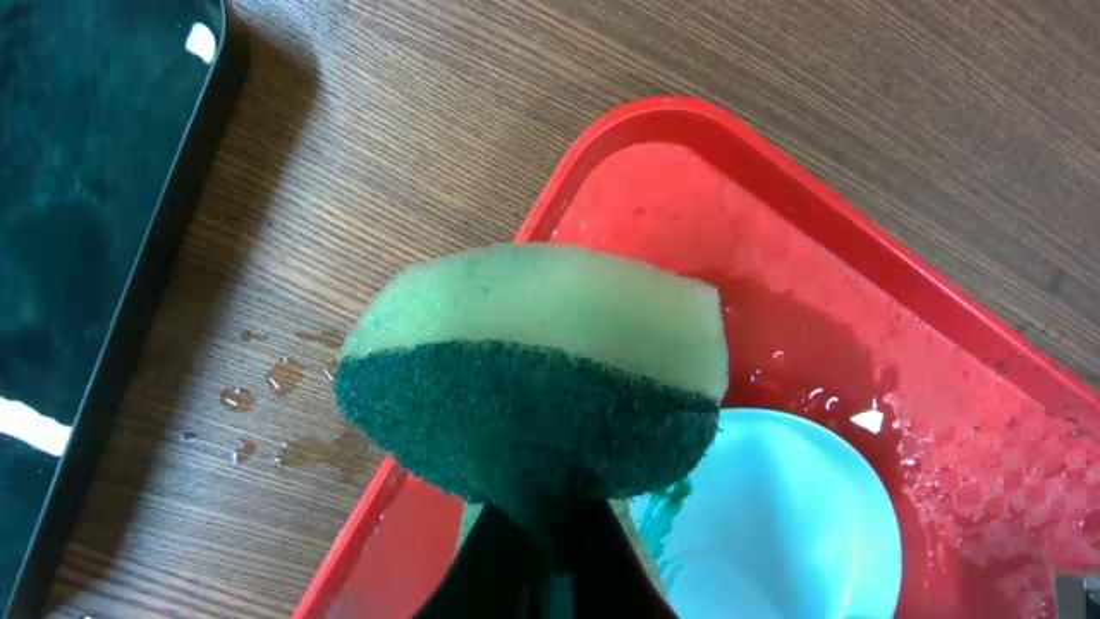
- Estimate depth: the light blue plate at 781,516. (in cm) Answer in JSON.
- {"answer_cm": 25.1}
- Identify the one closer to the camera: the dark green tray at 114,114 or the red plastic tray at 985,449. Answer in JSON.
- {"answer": "dark green tray"}
